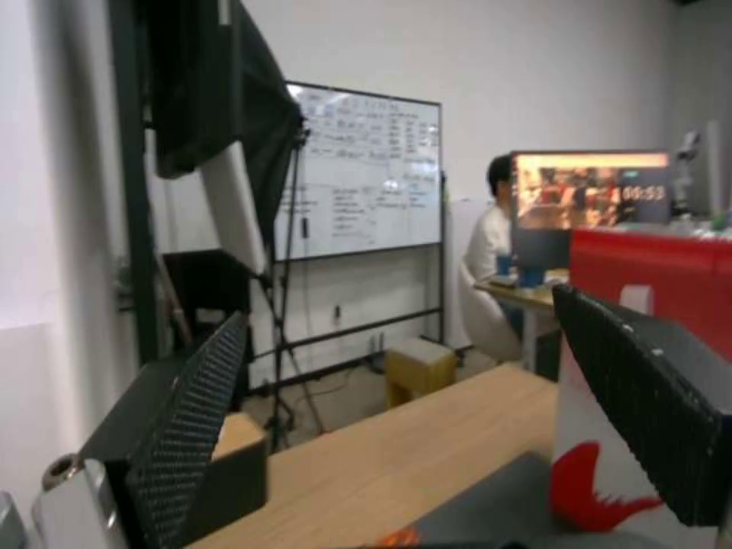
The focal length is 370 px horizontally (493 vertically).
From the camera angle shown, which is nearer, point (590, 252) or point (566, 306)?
point (566, 306)

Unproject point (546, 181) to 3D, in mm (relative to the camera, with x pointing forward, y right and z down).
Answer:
(1533, 748, -311)

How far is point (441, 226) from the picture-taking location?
329.1cm

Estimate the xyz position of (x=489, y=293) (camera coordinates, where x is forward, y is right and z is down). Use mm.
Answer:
(1739, 581, 43)

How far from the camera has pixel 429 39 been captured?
3.258m

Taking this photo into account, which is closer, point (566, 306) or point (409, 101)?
point (566, 306)

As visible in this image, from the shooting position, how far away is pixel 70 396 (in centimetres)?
46.6

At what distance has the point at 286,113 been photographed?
1249 millimetres

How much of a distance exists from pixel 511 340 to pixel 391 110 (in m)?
1.598

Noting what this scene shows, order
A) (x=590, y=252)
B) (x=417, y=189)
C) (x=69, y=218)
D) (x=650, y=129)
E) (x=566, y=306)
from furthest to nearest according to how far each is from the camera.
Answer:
(x=650, y=129) > (x=417, y=189) > (x=69, y=218) > (x=590, y=252) > (x=566, y=306)

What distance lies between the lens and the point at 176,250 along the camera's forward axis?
238.2 centimetres

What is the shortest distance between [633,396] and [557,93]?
16.618 ft

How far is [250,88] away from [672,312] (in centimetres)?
107.1

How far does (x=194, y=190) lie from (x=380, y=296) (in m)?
1.615

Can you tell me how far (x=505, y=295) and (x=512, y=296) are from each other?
46mm

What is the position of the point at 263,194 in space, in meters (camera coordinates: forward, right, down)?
(1.152, -0.317, -0.203)

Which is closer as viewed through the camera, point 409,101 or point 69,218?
point 69,218

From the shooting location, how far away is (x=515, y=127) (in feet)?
12.985

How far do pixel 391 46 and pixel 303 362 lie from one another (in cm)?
204.8

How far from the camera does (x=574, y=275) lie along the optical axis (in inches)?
18.08

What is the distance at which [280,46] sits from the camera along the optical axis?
8.277 ft

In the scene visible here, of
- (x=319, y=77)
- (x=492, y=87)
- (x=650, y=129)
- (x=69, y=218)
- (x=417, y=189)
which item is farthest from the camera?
(x=650, y=129)

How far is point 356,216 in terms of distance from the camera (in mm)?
2741
